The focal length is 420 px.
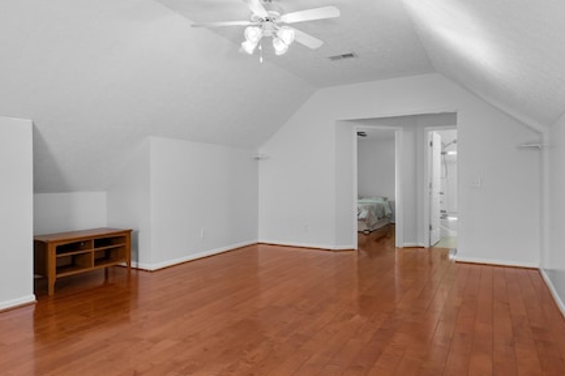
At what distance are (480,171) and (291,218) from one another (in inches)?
118

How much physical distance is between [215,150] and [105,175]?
5.81 ft

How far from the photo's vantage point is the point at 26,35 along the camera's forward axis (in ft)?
9.78

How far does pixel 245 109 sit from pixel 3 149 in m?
3.24

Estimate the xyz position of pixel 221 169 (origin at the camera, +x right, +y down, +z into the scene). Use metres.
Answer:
(-0.99, -0.30, 6.55)

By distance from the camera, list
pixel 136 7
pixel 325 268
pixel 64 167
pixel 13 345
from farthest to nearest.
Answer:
pixel 325 268 > pixel 64 167 > pixel 136 7 > pixel 13 345

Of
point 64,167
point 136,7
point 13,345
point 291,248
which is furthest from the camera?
point 291,248

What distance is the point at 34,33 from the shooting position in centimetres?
300

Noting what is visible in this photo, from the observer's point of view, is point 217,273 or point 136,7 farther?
point 217,273

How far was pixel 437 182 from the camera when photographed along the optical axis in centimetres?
829

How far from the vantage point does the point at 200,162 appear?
610cm

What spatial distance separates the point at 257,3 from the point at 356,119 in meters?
4.09

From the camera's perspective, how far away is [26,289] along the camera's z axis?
3.82 m

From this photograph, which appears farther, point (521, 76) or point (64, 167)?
point (64, 167)

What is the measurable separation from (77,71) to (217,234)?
3.47 meters

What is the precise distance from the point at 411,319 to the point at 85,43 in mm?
3553

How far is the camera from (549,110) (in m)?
3.80

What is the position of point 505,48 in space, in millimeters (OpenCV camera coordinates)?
(1412, -885, 2753)

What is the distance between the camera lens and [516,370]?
8.72 feet

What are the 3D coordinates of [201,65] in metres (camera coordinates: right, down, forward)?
(-0.91, -1.36, 4.59)

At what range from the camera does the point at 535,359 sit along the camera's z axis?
2.82 meters

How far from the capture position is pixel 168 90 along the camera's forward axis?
4572mm

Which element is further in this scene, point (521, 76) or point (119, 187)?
point (119, 187)
